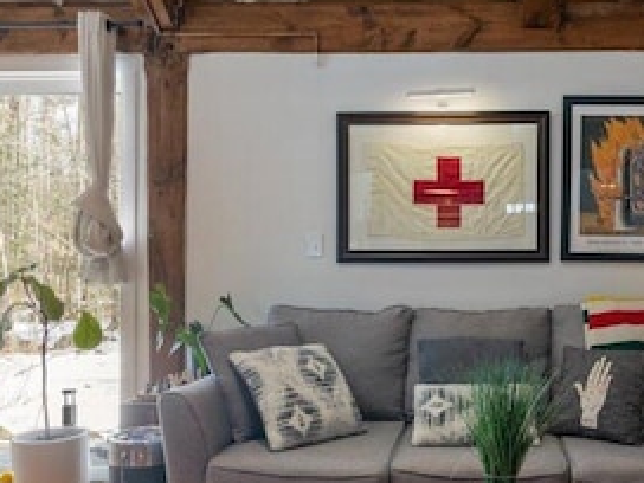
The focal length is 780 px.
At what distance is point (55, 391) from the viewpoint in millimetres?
4179

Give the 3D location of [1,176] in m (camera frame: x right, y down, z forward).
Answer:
(-1.55, -0.31, 4.29)

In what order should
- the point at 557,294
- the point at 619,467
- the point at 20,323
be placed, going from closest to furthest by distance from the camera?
1. the point at 619,467
2. the point at 557,294
3. the point at 20,323

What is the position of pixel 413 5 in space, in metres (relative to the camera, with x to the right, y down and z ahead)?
(0.44, -1.10, 3.70)

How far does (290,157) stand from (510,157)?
1.04 meters

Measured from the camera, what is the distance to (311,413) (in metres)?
2.87

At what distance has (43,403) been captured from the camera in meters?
3.83

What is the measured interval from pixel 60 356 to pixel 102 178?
3.09 ft

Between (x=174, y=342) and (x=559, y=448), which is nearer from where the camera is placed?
(x=559, y=448)

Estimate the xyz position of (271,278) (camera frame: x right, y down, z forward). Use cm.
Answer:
(-22, 18, 383)

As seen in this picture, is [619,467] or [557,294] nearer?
[619,467]

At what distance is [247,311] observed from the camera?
3.84 metres

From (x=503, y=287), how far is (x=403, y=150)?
79 centimetres

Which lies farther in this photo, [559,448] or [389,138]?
[389,138]

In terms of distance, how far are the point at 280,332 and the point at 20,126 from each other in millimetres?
1904

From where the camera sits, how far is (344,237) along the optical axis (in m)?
3.72

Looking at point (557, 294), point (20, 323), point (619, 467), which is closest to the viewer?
point (619, 467)

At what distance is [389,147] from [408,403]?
1219 millimetres

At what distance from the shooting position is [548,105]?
355 cm

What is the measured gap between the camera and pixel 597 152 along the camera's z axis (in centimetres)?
347

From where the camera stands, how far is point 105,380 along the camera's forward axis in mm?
4102

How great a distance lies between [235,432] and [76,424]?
4.51 ft

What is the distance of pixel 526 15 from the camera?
11.5ft
